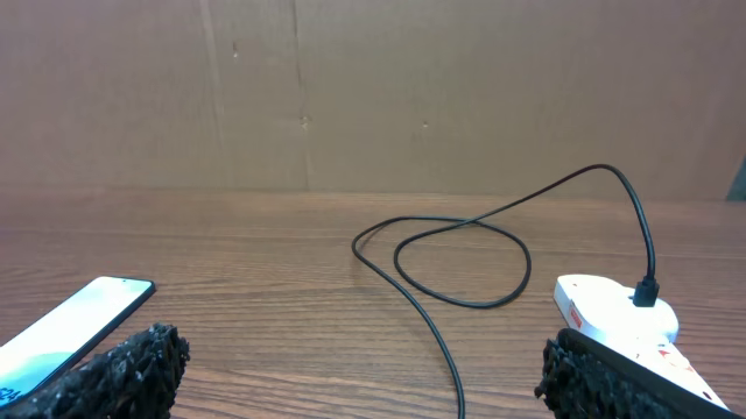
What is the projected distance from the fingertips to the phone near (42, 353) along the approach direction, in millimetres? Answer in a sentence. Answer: The forward distance from the fingertips along the gripper's axis to the phone near (42, 353) is 168 mm.
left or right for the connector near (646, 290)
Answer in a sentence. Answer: Aligning the TCP with the connector near (646, 290) requires a shift to the right.
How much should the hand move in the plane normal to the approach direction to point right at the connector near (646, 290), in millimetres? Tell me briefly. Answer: Shift 204 mm right and 100 mm down.
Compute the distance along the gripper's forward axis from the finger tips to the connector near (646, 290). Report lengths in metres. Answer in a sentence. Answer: Projected onto the approach axis, the distance from the fingertips to the connector near (646, 290) comes to 0.157 m.
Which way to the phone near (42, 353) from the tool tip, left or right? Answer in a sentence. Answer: From the hand's current position, the phone near (42, 353) is to the left.
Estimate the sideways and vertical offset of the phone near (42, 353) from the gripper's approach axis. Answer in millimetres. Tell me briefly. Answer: The gripper should go 283 mm left and 177 mm down.
